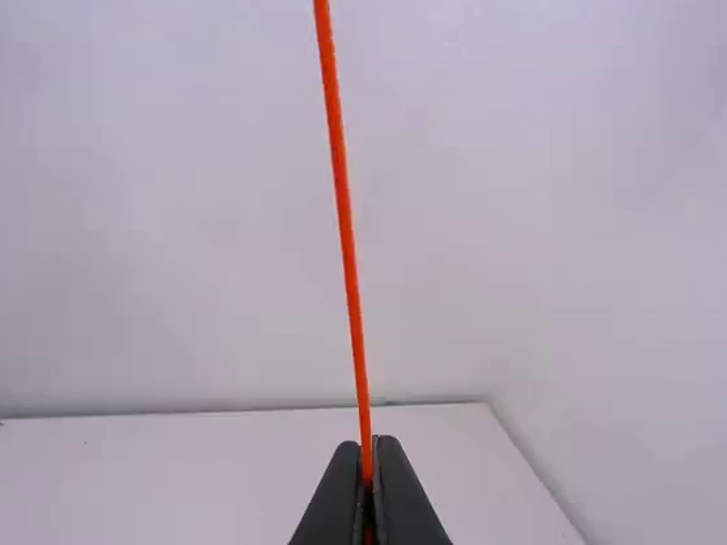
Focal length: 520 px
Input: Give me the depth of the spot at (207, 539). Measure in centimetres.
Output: 51.5 centimetres
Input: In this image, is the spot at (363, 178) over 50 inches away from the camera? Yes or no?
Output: No
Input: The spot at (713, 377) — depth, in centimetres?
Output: 69.8 centimetres
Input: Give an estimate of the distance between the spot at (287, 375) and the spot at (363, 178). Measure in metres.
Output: 0.297 metres
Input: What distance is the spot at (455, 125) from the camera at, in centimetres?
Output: 55.6 centimetres
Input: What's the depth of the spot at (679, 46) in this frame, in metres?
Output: 0.634 metres
